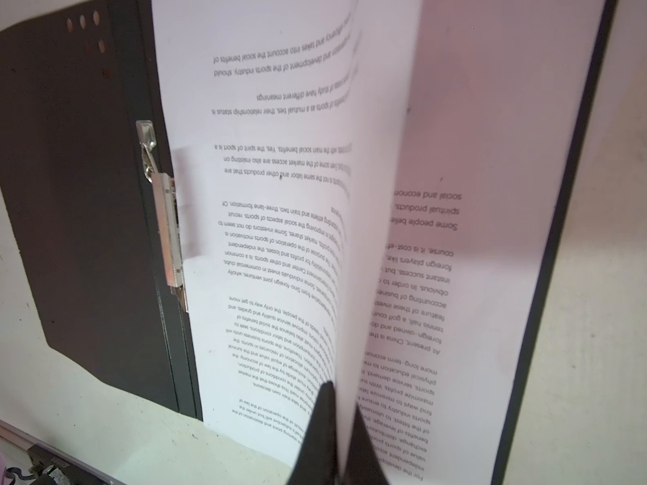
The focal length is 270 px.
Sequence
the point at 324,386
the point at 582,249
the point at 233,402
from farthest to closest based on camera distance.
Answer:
1. the point at 233,402
2. the point at 582,249
3. the point at 324,386

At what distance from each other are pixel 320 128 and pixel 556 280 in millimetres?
129

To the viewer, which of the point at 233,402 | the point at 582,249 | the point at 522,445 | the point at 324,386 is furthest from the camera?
the point at 233,402

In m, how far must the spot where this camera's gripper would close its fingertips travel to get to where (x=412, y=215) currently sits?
0.085

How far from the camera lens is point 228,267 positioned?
193 millimetres

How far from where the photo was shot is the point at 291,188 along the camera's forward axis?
0.516 feet

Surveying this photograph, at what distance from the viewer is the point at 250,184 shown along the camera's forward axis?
0.168m

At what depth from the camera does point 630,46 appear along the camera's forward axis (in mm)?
90

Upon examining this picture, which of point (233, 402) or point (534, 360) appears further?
point (233, 402)

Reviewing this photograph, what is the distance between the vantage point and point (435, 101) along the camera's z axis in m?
0.117

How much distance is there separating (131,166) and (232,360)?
158 mm

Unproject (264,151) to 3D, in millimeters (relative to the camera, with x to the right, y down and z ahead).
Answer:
(-34, -49, 159)

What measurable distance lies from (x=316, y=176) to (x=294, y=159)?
0.050 ft

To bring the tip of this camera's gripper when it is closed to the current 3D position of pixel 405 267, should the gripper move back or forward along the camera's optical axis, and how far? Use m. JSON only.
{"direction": "forward", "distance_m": 0.046}

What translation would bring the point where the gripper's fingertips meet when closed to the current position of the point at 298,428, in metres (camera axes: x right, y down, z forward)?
(-0.021, 0.079, 0.108)

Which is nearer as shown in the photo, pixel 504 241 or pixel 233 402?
pixel 504 241

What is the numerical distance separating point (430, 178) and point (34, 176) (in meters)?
0.359

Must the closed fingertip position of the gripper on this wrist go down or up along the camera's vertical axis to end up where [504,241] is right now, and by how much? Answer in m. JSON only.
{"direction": "up", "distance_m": 0.051}

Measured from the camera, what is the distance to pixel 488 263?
0.408ft

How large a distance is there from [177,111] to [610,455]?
29.1cm

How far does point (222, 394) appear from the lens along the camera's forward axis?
230 millimetres

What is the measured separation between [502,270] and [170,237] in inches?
8.44

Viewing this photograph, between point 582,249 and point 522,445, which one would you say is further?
point 522,445

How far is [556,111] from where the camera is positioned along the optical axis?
0.102 meters

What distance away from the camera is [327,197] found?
15.0cm

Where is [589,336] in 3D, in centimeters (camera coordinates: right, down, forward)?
(11.6, 3.8, 11.4)

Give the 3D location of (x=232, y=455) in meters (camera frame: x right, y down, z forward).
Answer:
(-0.082, 0.181, 0.249)
